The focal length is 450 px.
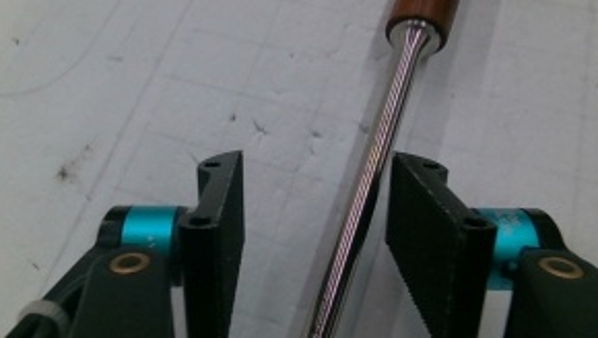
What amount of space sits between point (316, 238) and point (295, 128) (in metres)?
0.033

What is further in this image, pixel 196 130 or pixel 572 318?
pixel 196 130

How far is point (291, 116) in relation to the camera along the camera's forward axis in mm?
133

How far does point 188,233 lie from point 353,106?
0.253 feet

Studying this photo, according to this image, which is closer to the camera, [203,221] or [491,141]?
[203,221]

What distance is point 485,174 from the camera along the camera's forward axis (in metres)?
0.124

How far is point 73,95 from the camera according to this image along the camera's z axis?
0.140 metres

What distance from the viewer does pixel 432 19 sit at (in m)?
0.120

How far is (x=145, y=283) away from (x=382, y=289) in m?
0.068

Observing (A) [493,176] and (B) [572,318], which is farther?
(A) [493,176]

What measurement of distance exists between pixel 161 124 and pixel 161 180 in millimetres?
18

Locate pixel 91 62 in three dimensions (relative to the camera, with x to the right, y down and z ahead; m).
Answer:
(-0.069, -0.035, 0.144)

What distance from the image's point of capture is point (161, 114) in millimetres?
135

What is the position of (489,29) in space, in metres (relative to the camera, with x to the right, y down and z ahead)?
(0.059, -0.043, 0.142)

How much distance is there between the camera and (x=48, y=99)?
0.140 meters

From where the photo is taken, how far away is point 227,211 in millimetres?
80

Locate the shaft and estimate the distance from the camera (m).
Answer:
[372,157], 0.100 m

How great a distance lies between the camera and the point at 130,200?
12.5 centimetres
